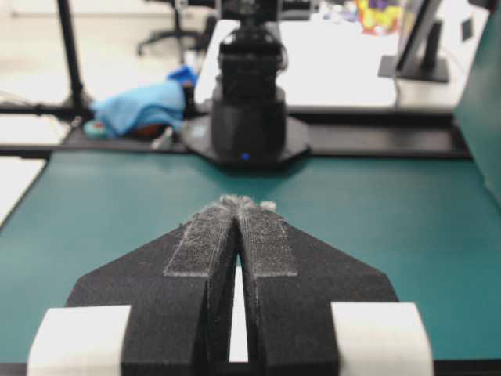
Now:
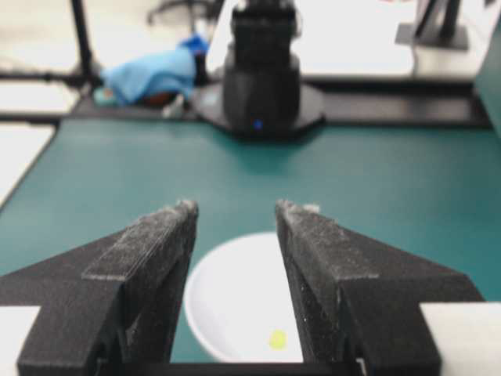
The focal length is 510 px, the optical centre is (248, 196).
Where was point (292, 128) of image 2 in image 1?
[279, 159]
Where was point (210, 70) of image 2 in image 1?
[199, 103]
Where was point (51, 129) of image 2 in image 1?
[41, 162]
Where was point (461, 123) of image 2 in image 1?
[442, 154]
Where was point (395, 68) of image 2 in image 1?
[378, 100]
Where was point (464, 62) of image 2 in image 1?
[445, 93]
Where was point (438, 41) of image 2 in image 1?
[419, 73]
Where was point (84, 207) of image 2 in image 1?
[74, 238]
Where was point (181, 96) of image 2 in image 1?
[170, 128]
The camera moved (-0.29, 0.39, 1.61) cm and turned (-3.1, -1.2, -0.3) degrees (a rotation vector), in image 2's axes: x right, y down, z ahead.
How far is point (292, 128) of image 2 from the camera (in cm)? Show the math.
In image 1: (279, 159)
Lens distortion: small
Corrected for the turn = (279, 159) rotated by (3.1, 1.2, 0.3) degrees = (290, 131)
Shift in y = 131 - 128 = 3 px, too small to triangulate
Depth: about 75.6 cm
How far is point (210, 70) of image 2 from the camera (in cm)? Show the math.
In image 1: (199, 103)
Lens distortion: small
Corrected for the turn = (199, 103) rotated by (3.1, 1.2, 0.3) degrees = (210, 74)
Shift in y = 74 - 70 = 4 px, too small to triangulate
Depth: about 94.4 cm
